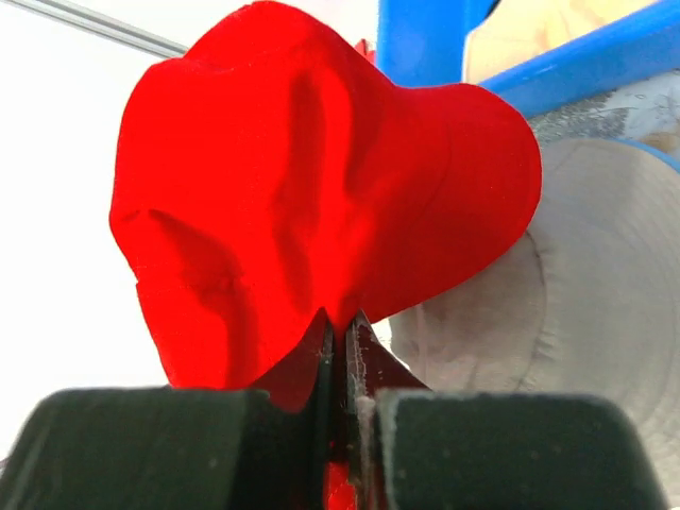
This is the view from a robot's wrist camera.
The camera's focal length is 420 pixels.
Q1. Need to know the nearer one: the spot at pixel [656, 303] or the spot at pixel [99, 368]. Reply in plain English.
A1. Of the spot at pixel [656, 303] and the spot at pixel [99, 368], the camera is closer to the spot at pixel [656, 303].

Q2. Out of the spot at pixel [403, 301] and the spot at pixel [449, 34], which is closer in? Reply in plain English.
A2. Checking the spot at pixel [403, 301] against the spot at pixel [449, 34], the one with less depth is the spot at pixel [403, 301].

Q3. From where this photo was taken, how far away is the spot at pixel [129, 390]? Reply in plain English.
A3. The distance between the lens and the spot at pixel [129, 390] is 4 cm.

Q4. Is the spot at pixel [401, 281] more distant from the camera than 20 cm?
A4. no

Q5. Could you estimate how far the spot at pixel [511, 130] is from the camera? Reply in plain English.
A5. In camera coordinates, the spot at pixel [511, 130] has a depth of 18 cm.

